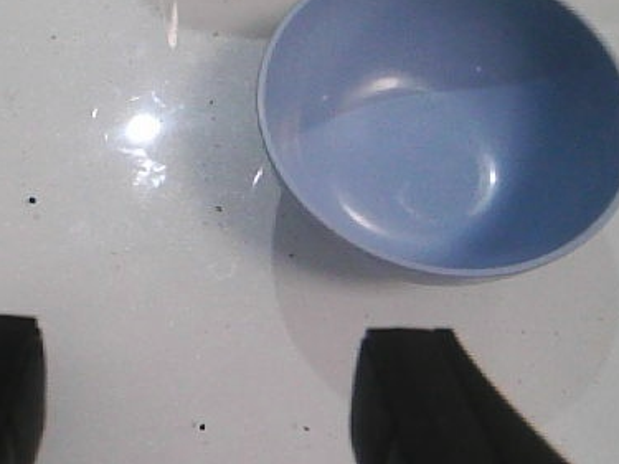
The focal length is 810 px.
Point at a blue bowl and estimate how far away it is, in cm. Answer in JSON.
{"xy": [448, 121], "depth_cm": 34.8}
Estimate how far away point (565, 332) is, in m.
0.313
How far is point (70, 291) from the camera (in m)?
0.323
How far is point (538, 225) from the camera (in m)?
0.301
